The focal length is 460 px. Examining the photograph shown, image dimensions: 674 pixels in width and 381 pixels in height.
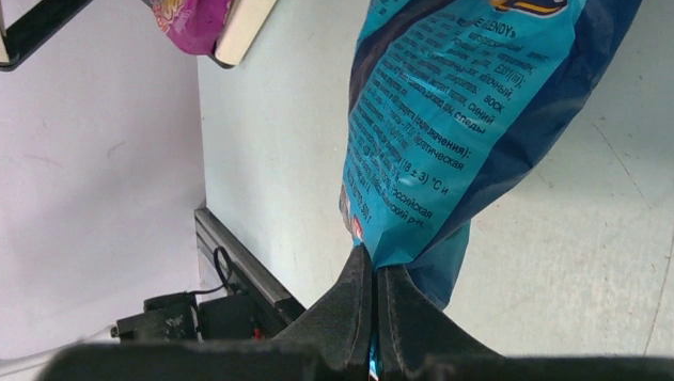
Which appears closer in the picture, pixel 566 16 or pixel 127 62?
pixel 566 16

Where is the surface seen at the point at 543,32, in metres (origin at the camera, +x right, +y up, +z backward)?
(0.054, 0.041, -0.117)

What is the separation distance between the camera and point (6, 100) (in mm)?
678

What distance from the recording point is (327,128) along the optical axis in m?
0.377

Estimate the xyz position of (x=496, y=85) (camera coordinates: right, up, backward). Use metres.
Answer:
(0.042, 0.028, -0.119)

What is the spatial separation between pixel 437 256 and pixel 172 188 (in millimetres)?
751

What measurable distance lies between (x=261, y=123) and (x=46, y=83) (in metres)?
0.388

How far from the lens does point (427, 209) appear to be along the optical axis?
11.8 centimetres

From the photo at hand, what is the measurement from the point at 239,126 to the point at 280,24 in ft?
0.564

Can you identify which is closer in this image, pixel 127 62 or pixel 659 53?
pixel 659 53

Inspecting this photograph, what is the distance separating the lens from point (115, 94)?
738 mm

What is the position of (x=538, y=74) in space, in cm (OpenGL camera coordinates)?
(5.2, 3.0, -11.4)

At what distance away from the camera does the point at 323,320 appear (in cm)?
8.6

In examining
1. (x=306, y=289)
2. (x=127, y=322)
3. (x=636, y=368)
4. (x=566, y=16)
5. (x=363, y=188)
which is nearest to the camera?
(x=636, y=368)

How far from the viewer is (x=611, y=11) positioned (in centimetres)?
11.6

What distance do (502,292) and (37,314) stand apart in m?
0.784

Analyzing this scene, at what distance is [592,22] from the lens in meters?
0.114

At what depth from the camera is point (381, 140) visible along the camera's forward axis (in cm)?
13.6

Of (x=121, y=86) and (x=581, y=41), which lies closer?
(x=581, y=41)

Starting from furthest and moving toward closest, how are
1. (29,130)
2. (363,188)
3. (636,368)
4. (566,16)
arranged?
1. (29,130)
2. (363,188)
3. (566,16)
4. (636,368)

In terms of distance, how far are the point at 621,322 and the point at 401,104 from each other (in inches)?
5.22

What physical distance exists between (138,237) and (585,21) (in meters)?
0.813

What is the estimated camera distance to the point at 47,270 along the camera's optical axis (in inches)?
29.76
